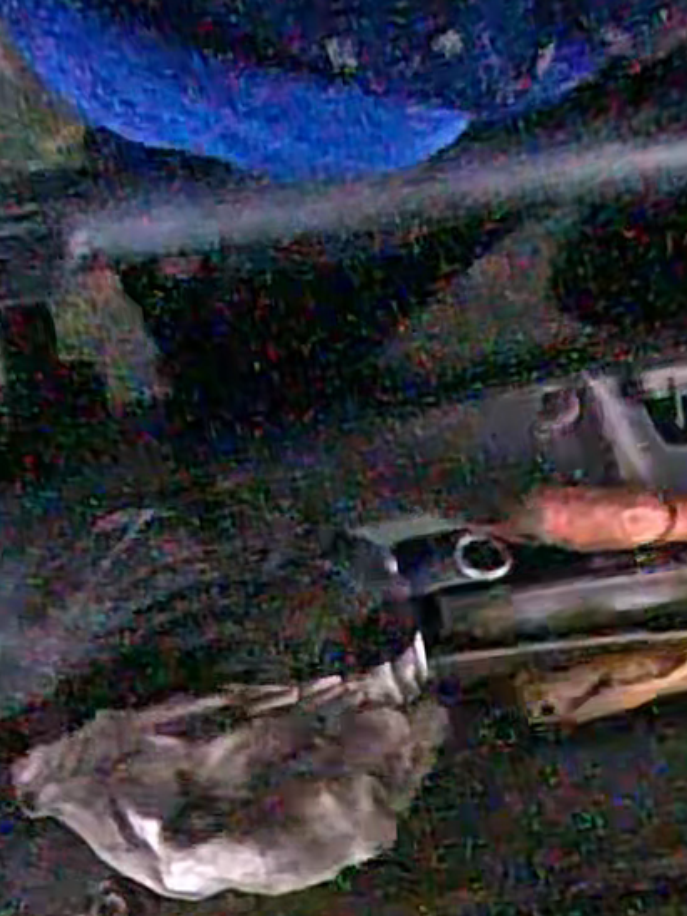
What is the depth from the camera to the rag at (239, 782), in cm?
47.8
